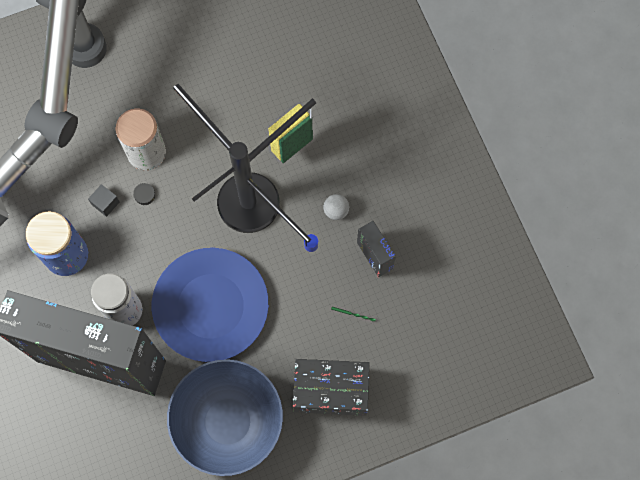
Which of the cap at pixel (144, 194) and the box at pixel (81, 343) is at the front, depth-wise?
box
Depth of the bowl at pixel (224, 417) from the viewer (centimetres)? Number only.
183
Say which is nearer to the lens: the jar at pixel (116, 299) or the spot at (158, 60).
jar at pixel (116, 299)
